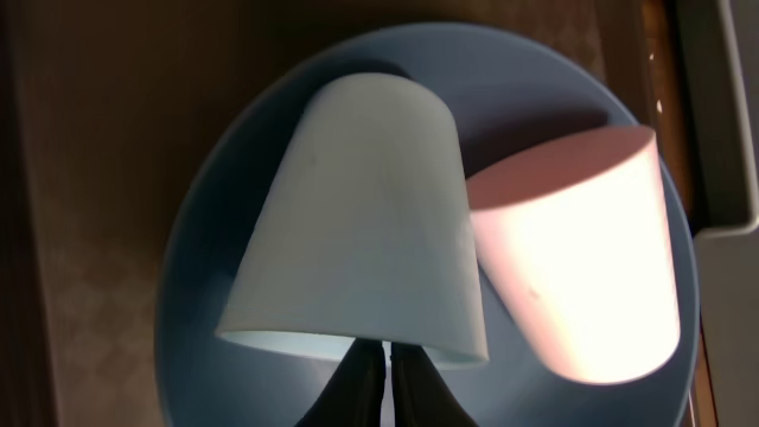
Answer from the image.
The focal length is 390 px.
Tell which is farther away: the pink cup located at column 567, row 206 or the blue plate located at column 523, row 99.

The blue plate

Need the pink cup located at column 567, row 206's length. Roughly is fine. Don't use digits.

Nine centimetres

